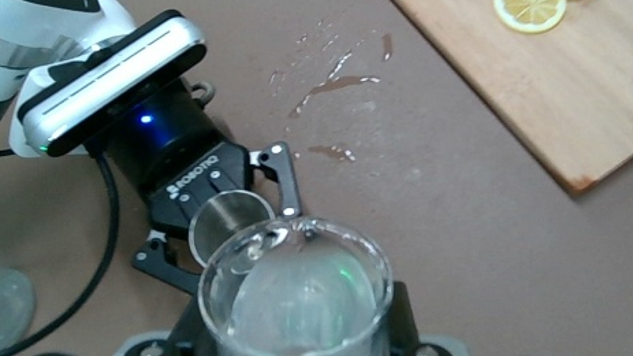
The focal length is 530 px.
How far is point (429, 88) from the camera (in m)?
0.46
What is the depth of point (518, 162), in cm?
42.0
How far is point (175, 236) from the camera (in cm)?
34.5
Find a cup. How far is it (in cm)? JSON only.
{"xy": [293, 292], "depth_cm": 15.0}
